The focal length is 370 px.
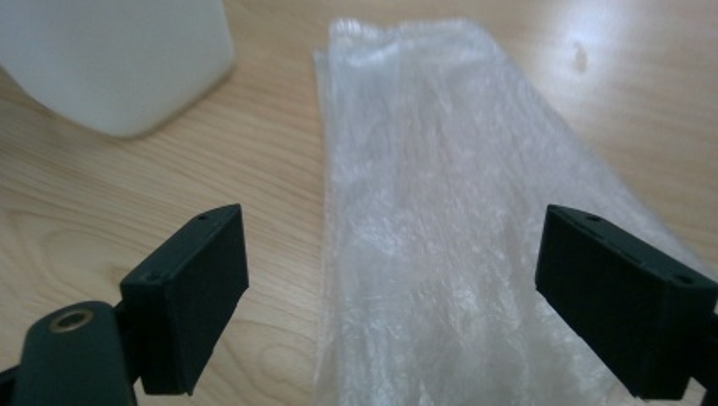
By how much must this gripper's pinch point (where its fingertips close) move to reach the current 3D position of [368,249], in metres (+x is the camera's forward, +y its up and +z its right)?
(0.042, -0.013, -0.005)

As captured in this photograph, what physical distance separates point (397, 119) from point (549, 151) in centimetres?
8.0

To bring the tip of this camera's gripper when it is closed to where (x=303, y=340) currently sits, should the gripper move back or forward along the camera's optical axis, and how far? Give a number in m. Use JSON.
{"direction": "forward", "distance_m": 0.019}

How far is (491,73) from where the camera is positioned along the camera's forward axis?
23.4 cm

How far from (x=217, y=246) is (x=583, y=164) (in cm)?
17.5

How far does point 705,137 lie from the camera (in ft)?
0.624

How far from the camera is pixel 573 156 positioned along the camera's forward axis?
0.183m

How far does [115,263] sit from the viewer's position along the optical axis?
6.09 inches

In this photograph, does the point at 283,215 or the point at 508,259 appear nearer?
the point at 508,259

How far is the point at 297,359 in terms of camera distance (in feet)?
0.417

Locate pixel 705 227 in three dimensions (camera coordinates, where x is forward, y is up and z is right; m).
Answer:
(0.155, -0.011, 0.147)

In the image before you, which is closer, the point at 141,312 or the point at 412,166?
the point at 141,312

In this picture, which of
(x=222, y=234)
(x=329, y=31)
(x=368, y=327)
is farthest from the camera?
(x=329, y=31)

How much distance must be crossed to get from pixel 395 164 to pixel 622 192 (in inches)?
4.14

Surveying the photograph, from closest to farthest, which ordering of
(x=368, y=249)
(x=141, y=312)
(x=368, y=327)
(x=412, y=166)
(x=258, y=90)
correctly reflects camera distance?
(x=141, y=312) → (x=368, y=327) → (x=368, y=249) → (x=412, y=166) → (x=258, y=90)

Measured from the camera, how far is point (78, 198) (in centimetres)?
17.9

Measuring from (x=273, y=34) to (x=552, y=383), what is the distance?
27.7 centimetres

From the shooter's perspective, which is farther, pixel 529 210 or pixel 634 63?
pixel 634 63

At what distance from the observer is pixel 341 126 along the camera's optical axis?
0.664ft

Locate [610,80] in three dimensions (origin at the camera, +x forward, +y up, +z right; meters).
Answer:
(0.226, 0.076, 0.156)

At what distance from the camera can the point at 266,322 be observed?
0.136m

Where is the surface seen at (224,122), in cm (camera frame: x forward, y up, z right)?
(21.3, 4.6, -7.7)

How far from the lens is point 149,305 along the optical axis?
63 mm

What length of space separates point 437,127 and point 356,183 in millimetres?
60

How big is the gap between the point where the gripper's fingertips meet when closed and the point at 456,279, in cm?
4.9

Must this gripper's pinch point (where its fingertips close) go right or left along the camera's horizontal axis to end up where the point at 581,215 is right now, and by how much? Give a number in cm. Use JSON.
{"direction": "right", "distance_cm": 4.4}

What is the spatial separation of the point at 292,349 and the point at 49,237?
12.6 cm
